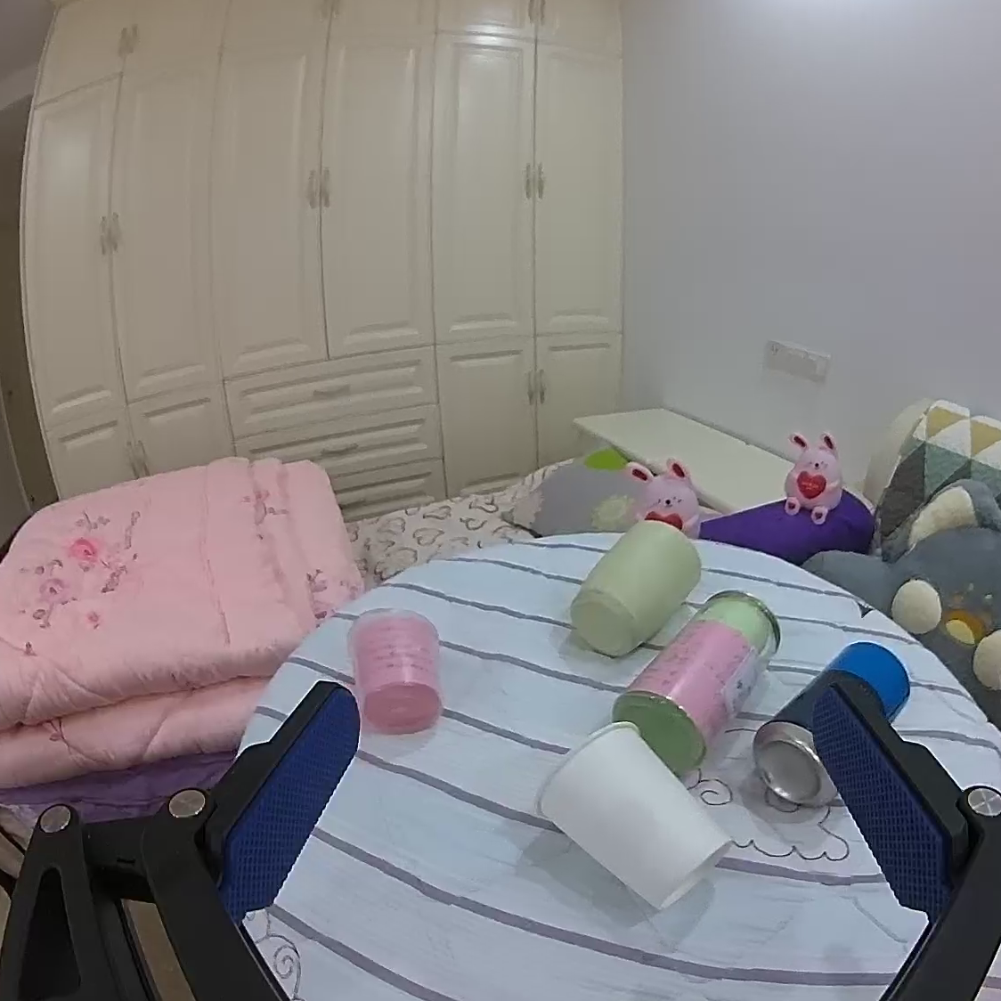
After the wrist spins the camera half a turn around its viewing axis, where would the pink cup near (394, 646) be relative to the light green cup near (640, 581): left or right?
right

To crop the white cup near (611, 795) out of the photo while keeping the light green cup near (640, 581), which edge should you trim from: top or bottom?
bottom

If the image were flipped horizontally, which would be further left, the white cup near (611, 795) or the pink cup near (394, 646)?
the white cup

